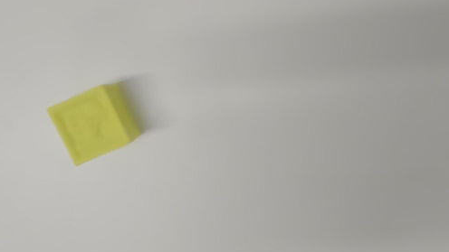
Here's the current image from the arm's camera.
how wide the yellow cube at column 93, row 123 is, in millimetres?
71 mm
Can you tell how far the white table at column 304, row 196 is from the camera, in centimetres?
45 cm
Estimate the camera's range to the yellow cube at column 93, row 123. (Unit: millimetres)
395 mm
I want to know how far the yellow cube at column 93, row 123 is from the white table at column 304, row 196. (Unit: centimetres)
21 cm
